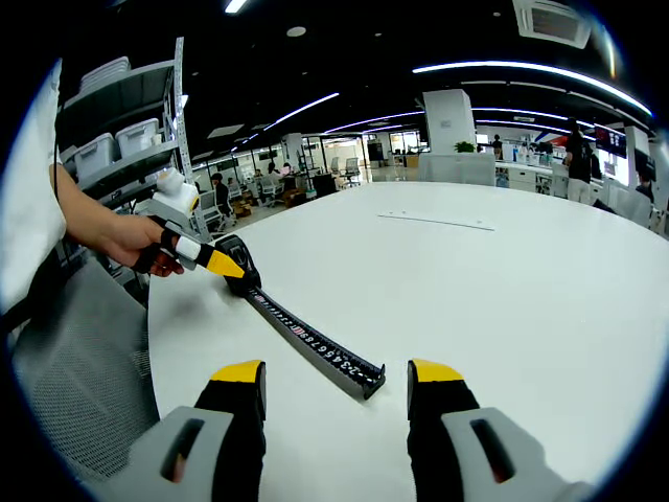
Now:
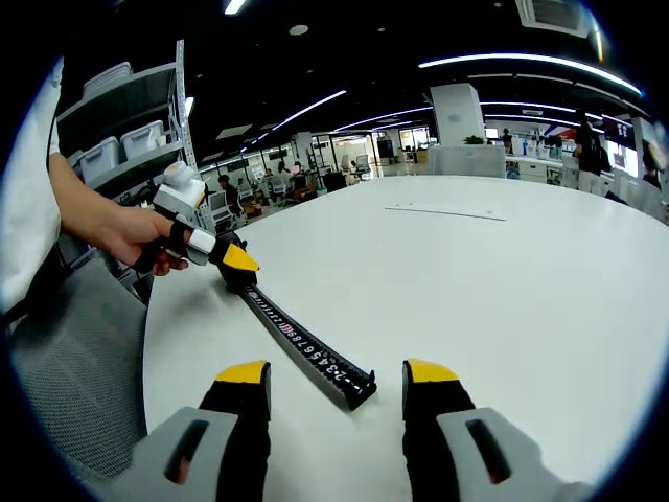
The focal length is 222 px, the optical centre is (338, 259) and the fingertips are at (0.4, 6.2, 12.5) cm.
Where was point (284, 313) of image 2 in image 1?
[294, 316]
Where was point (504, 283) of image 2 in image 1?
[494, 289]
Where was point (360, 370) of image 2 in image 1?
[371, 365]
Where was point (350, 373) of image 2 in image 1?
[363, 368]
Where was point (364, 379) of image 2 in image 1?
[375, 372]
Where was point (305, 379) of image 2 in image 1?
[321, 375]
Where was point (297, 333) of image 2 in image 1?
[309, 334]
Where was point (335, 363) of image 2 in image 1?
[347, 360]
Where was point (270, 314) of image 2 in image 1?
[279, 317]
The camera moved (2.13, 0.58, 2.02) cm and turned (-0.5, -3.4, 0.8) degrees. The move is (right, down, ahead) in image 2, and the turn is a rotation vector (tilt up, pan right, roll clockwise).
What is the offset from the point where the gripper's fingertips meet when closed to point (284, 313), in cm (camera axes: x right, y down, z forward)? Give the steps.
Match in image 1: (294, 316)
Lens distortion: small
Corrected for the turn = (294, 316) rotated by (0.5, 3.4, -0.8) degrees = (308, 314)
Disparity in x = 308 - 284 = 24 px
Pixels from centre = 308 - 338 = -30 px
Depth = (focal length · move right - pixels from centre · move ahead) / disparity = (222 · 2.13 - (-30) · 2.02) / 24 = (472.86 - (-60.6)) / 24 = 533.46 / 24 = 22.2 cm
Right of the camera ≈ -5.6 cm
Down from the camera ≈ 5.6 cm
Offset = (right, down, depth) - fingertips = (-5.6, 5.6, 22.2) - (0.4, 6.2, 12.5) = (-6.0, -0.6, 9.7) cm
Between the fingers? no
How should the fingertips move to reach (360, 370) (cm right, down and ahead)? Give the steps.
Match in image 1: (371, 365)
Lens distortion: too large to triangulate
Estimated depth ≈ 13.2 cm
Right of the camera ≈ 1.4 cm
Down from the camera ≈ 7.3 cm
Offset = (right, down, depth) - fingertips = (1.4, 7.3, 13.2) - (0.4, 6.2, 12.5) = (1.0, 1.1, 0.7) cm
Between the fingers? maybe
